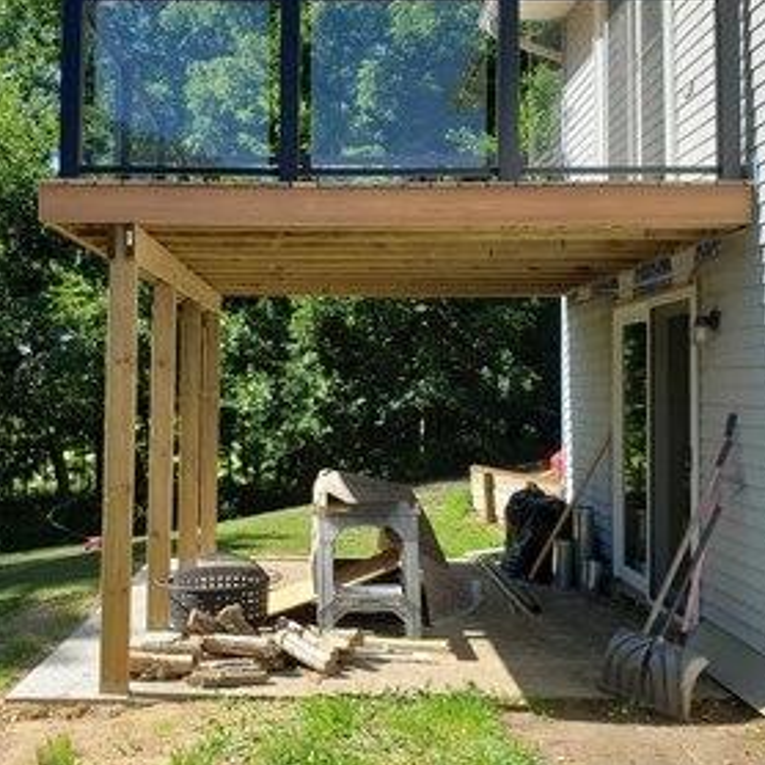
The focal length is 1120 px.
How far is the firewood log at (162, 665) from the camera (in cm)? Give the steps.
Edges: (129, 664), (193, 669)
True span: about 38.1 cm
Span in the image = sqrt((193 - 129)^2 + (669 - 664)^2) = 64 px
Depth = focal length * true span / span in the image = 1120 * 38.1 / 64 = 666.8 cm
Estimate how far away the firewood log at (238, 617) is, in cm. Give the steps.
Edges: (218, 628), (255, 628)
True span: about 24.1 cm
Span in the image = 255 - 218 = 37 px
Depth = focal length * true span / span in the image = 1120 * 24.1 / 37 = 729.5 cm
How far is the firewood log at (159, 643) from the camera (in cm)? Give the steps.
Edges: (131, 642), (194, 644)
True span: about 38.5 cm
Span in the image = sqrt((194 - 131)^2 + (644 - 642)^2) = 63 px
Depth = focal length * true span / span in the image = 1120 * 38.5 / 63 = 684.4 cm
